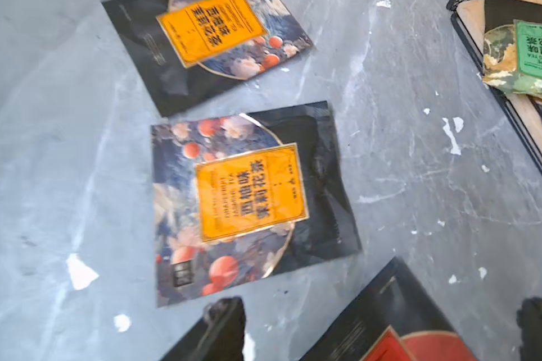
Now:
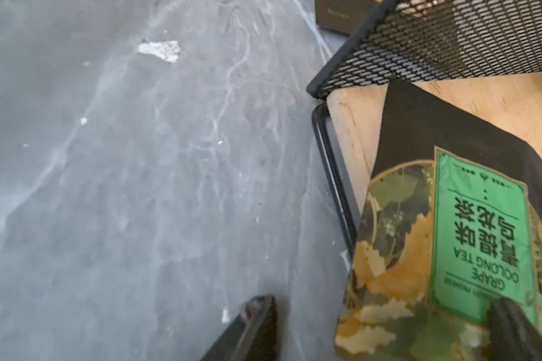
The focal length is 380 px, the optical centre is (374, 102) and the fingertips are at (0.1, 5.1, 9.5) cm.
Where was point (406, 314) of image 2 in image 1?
[508, 75]
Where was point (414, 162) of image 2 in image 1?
[504, 26]
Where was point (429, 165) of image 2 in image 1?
[511, 26]
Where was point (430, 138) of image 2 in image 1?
[511, 16]
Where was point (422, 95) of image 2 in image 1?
out of view
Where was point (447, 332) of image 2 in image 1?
[529, 81]
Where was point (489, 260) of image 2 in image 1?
out of view
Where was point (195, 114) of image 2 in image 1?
[404, 25]
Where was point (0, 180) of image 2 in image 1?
[354, 53]
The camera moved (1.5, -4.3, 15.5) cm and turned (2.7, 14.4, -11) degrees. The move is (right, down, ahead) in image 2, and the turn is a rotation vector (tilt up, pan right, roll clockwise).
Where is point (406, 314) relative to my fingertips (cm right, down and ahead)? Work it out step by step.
In image 1: (508, 75)
Lens distortion: small, but non-square pixels can throw off triangulation
Estimated depth ≈ 9.0 cm
Right of the camera ≈ 0.7 cm
Down from the camera ≈ 4.7 cm
From the fingertips = (right, down, depth) - fingertips = (0.7, 4.7, 9.0) - (0.1, 5.1, 9.5) = (0.6, -0.4, -0.5) cm
Would closing now pinch that exact spot? yes
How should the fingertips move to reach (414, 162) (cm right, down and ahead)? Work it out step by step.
In image 1: (504, 26)
Lens distortion: small, but non-square pixels can throw off triangulation
Estimated depth ≈ 11.6 cm
Right of the camera = (x - centre x) · depth / focal length = (414 - 374) · 11.6 / 380 = 1.2 cm
Down from the camera = (y - centre y) · depth / focal length = (162 - 102) · 11.6 / 380 = 1.8 cm
From the fingertips = (right, down, depth) - fingertips = (1.2, 1.8, 11.6) - (0.1, 5.1, 9.5) = (1.1, -3.3, 2.1) cm
Would closing now pinch that exact spot? no
